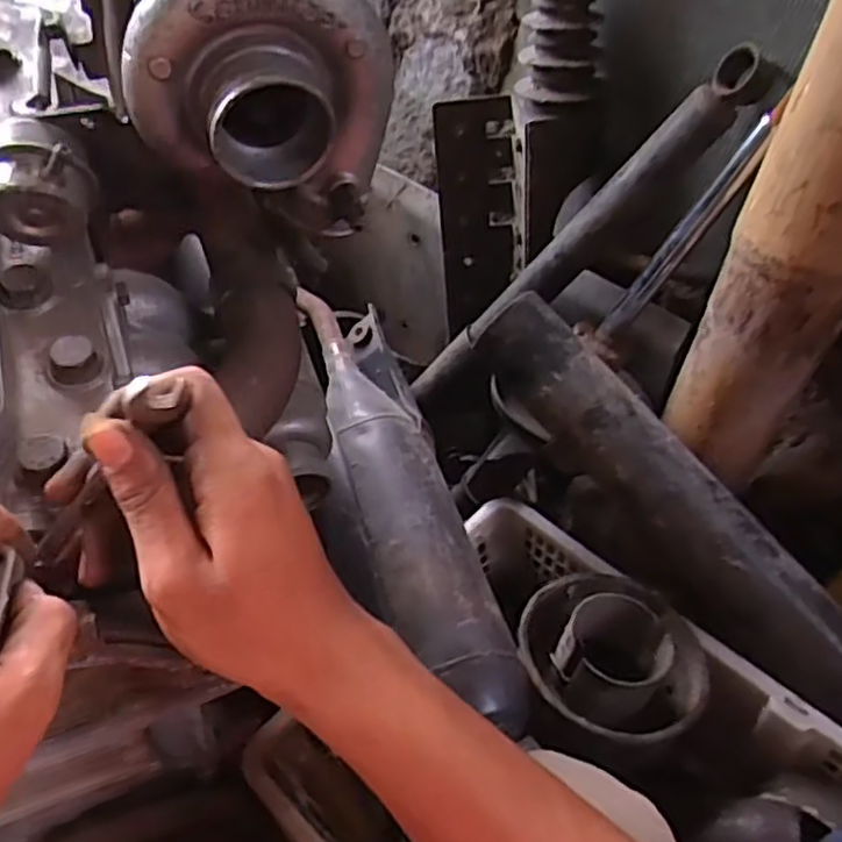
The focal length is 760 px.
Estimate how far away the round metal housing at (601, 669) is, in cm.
60.4
